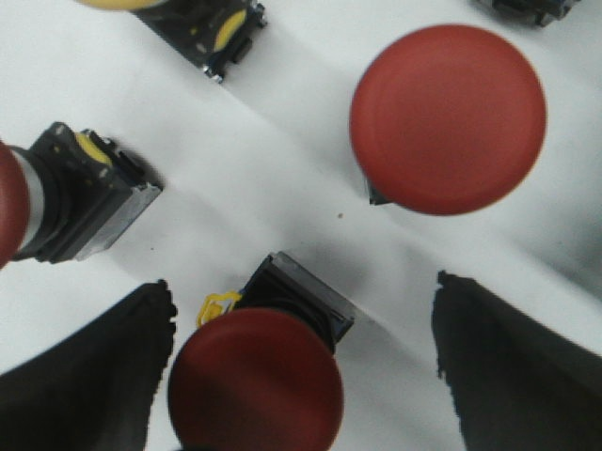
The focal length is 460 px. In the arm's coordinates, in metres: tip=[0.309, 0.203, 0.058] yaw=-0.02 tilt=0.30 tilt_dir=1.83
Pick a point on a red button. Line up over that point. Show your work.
Red button: at (257, 381)
Spot straight below the gripper: (300, 338)
Offset right in the picture: about -0.008 m
Offset up in the picture: about -0.003 m
Picture right, in the arm's axes = (cos(yaw), sin(yaw)) = (cos(-0.02), sin(-0.02)) = (1.000, -0.020)
Picture up, in the arm's axes = (-sin(yaw), cos(yaw)) = (0.020, 1.000)
Move = offset right * picture right + offset up * picture up = -0.008 * (1.000, -0.020) + (-0.003) * (0.020, 1.000) = (-0.008, -0.003) m
Goal = tip + move = (0.309, 0.203) + (-0.008, -0.003) = (0.301, 0.200) m
Distance to move = sqrt((-0.008)^2 + (-0.003)^2) = 0.009 m
Lined up before moving (within 0.02 m)? 0.009 < 0.02, so yes
